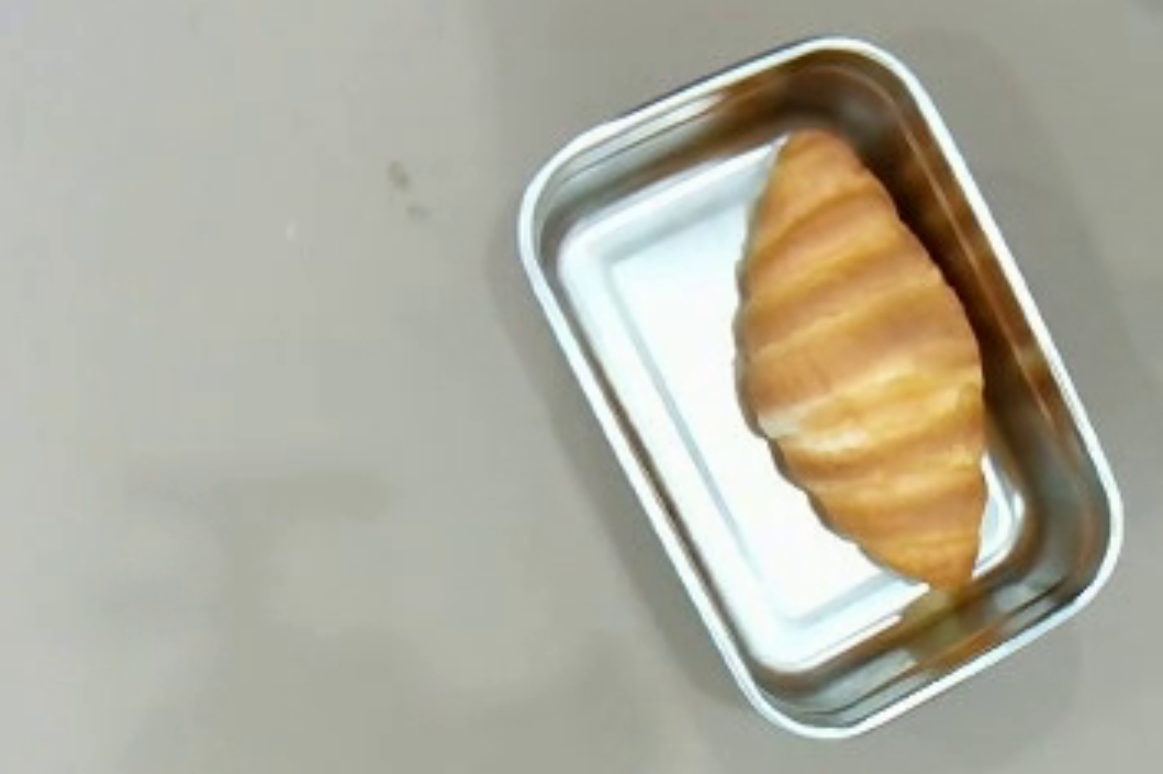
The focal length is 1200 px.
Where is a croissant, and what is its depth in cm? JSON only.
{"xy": [858, 350], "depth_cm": 33.9}
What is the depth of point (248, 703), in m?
0.361
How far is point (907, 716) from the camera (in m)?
0.392
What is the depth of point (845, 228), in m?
0.341
